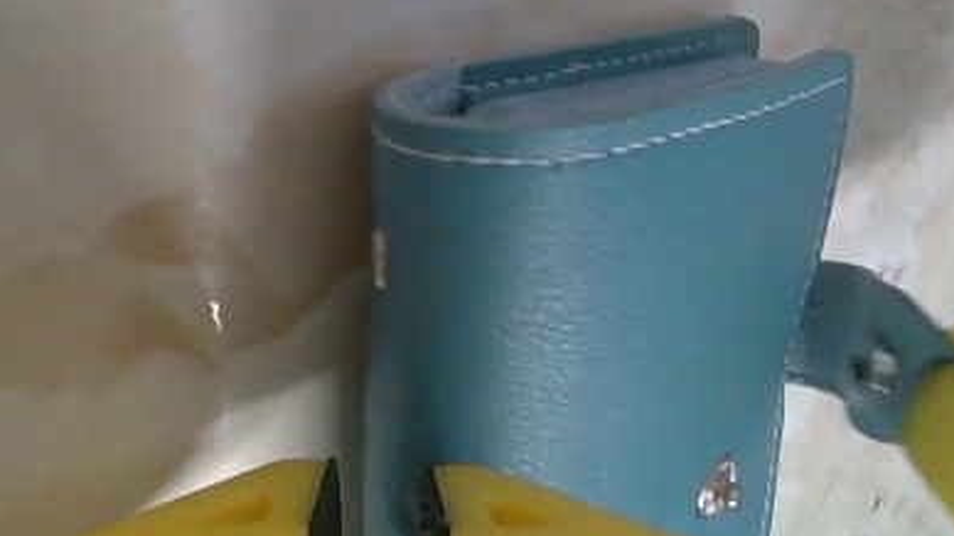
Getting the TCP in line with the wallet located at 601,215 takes 2 cm to the right and 3 cm up.
